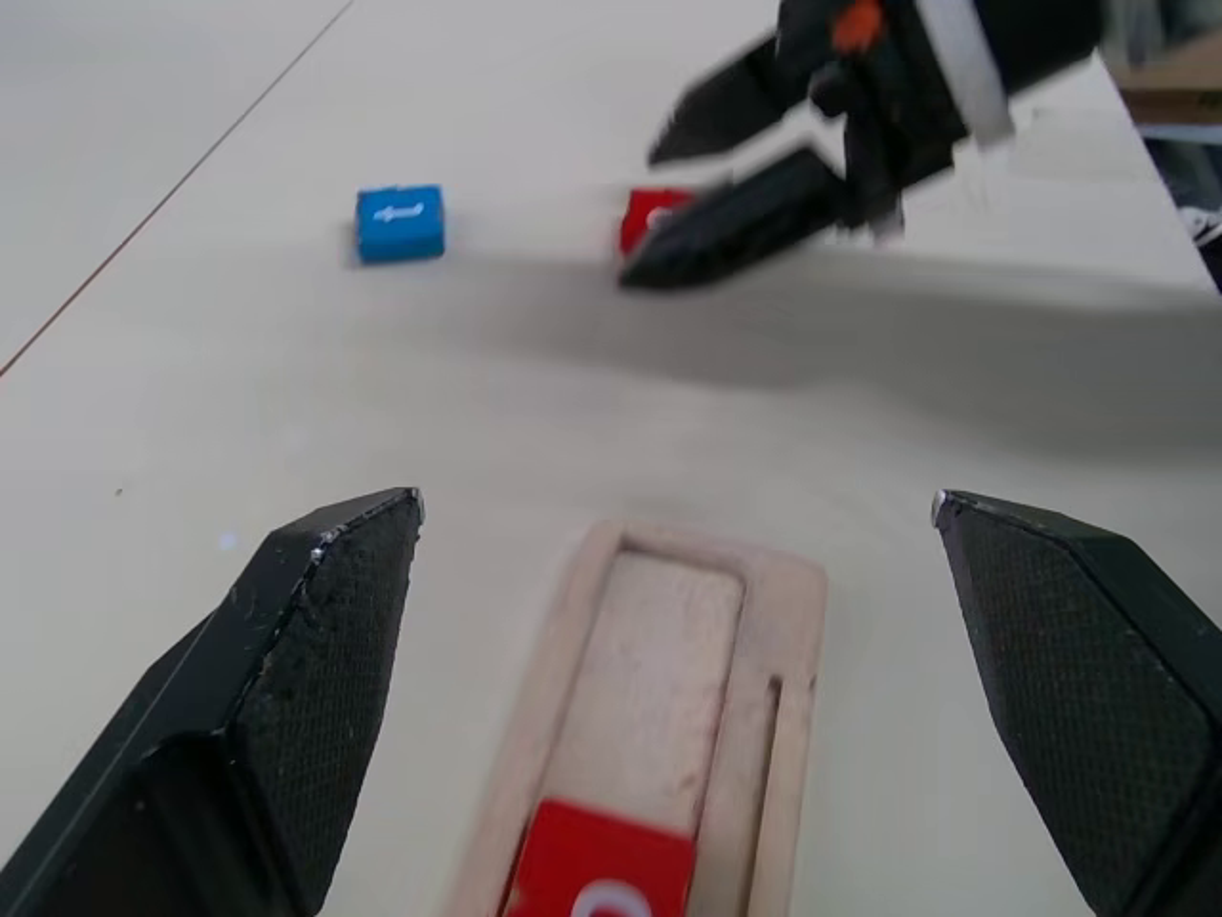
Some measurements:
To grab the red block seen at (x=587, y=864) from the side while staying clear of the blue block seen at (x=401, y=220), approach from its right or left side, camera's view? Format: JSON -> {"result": "right"}
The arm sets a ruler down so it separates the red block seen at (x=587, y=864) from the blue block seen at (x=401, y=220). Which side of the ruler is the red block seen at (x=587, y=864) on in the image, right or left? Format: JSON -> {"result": "right"}
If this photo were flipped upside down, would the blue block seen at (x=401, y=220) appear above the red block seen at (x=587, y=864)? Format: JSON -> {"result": "no"}
